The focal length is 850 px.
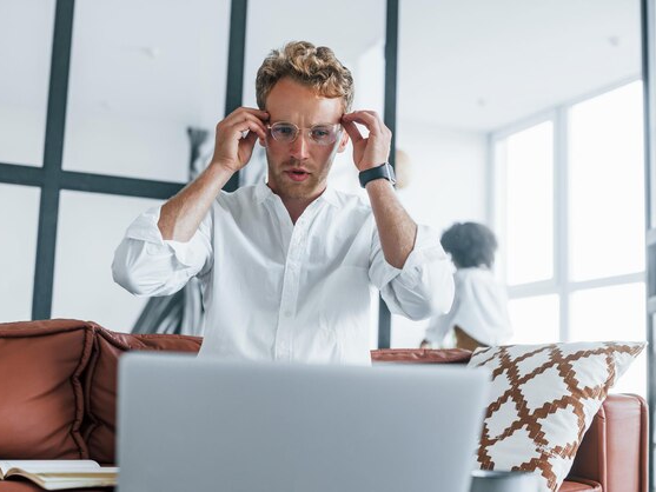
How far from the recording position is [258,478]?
0.71 metres

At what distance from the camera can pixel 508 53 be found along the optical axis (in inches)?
250

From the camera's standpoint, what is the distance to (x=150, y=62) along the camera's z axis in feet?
10.8

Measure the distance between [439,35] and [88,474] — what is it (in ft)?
16.8

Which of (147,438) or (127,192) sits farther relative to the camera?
(127,192)

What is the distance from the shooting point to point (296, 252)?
178 cm

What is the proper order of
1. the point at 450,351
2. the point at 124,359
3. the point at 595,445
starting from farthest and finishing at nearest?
the point at 450,351, the point at 595,445, the point at 124,359

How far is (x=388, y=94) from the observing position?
3425mm

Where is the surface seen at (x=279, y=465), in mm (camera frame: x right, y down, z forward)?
(-40, 183, 706)

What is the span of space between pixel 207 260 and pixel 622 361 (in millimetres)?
966

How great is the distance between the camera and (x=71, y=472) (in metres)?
1.53

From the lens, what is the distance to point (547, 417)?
184 centimetres

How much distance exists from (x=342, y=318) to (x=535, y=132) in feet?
20.8

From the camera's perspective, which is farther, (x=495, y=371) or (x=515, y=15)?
(x=515, y=15)

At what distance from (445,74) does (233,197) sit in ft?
17.4

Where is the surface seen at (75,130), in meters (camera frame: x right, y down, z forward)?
(-0.93, -0.43, 3.11)

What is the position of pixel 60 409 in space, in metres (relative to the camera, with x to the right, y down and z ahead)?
(-0.61, 0.37, 1.94)

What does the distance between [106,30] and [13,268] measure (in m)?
0.96

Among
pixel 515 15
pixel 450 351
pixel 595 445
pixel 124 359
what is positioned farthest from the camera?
pixel 515 15

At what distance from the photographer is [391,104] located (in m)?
3.44

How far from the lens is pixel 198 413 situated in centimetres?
70

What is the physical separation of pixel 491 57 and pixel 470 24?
2.11 feet

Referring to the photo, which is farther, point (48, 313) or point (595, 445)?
point (48, 313)
